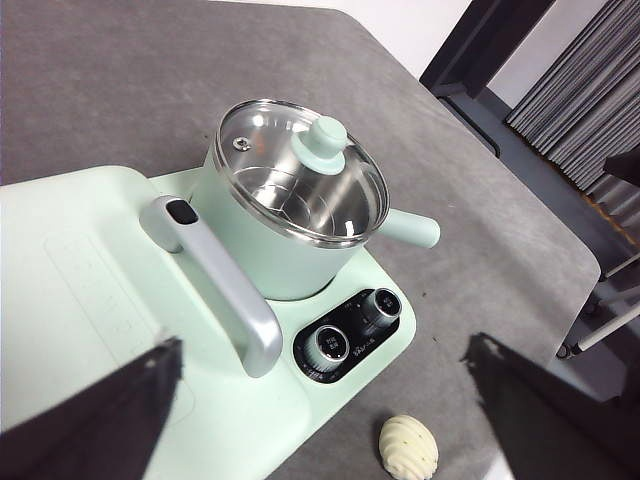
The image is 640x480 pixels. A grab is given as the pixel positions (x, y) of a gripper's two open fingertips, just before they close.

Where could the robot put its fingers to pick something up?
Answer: [[168, 312], [268, 288]]

